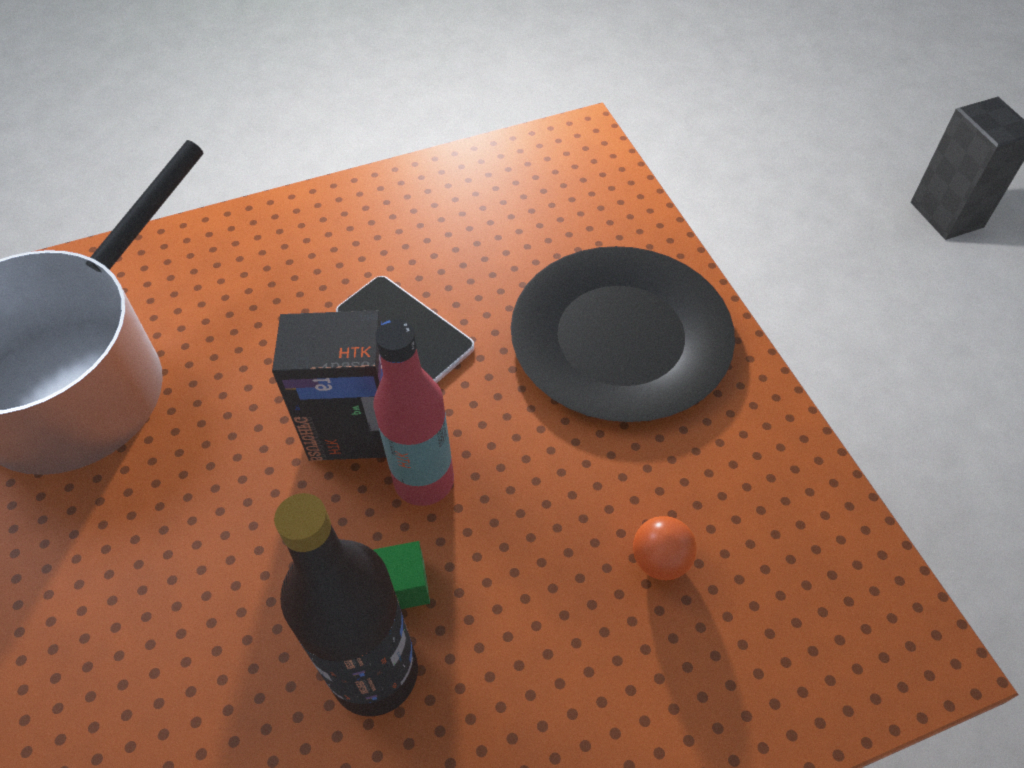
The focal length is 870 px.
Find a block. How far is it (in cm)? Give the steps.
Location: (406, 573)
Opposite edges: (396, 545), (408, 607)
Span in the image = √((408 - 396)² + (607 - 545)²) = 63 px
True span ≈ 5.6 cm
Distance from the camera = focal length × true span / span in the image = 870 × 5.6 / 63 = 77.3 cm
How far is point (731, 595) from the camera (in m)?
0.791
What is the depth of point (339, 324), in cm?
77.7
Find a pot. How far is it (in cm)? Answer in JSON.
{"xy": [68, 337], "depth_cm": 96.7}
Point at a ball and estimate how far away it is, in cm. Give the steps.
Location: (664, 548)
Opposite edges: (642, 525), (687, 570)
Span in the image = √((687 - 642)² + (570 - 525)²) = 64 px
True span ≈ 5.5 cm
Distance from the camera = focal length × true span / span in the image = 870 × 5.5 / 64 = 74.8 cm
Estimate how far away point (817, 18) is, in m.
2.392
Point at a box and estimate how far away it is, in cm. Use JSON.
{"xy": [331, 381], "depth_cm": 76.6}
